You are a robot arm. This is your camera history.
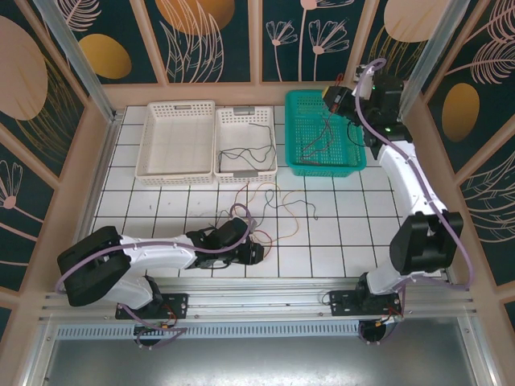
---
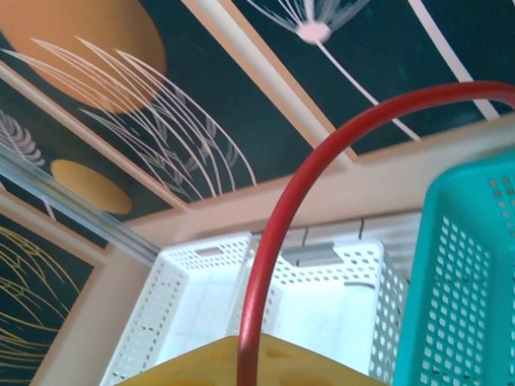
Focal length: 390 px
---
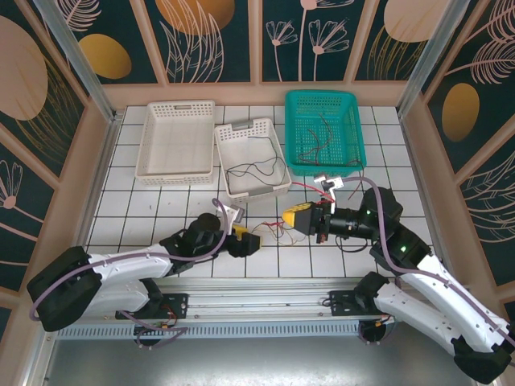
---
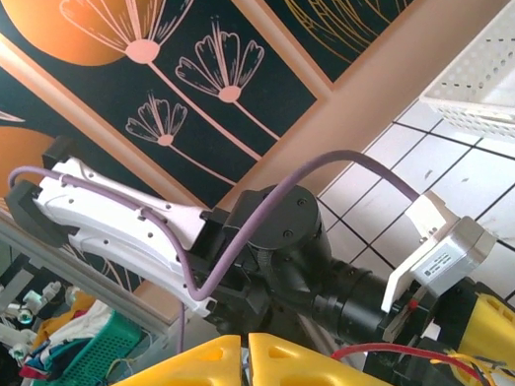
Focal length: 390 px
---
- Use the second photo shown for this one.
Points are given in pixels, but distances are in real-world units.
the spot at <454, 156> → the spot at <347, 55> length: 169 mm
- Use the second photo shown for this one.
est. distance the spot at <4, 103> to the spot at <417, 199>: 647 mm
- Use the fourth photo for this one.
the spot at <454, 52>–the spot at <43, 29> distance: 775 mm
